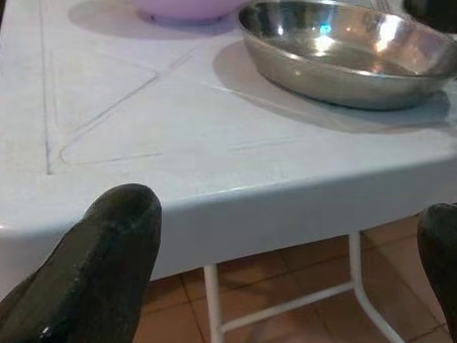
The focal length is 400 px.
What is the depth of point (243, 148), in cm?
18.9
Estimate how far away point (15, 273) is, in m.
0.148
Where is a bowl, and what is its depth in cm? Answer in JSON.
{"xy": [352, 56], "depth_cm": 30.1}
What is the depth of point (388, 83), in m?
0.226
